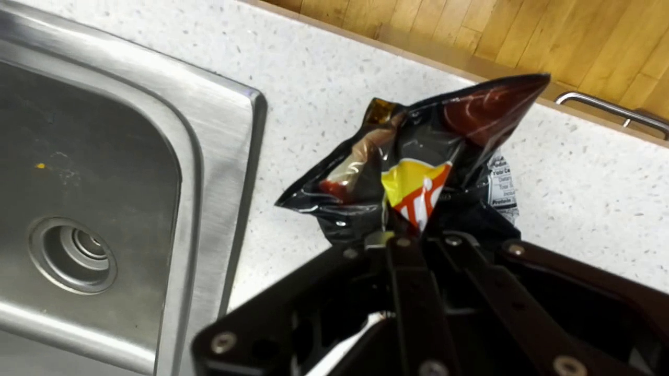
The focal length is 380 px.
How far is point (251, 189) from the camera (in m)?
0.251
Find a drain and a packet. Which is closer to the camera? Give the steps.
Drain: at (70, 254), depth ≈ 49.2 cm
Packet: at (419, 160), depth ≈ 14.1 cm
Comparison: 14.1 < 49.2
Answer: packet
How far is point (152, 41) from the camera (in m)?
0.216
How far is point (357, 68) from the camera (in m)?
0.209
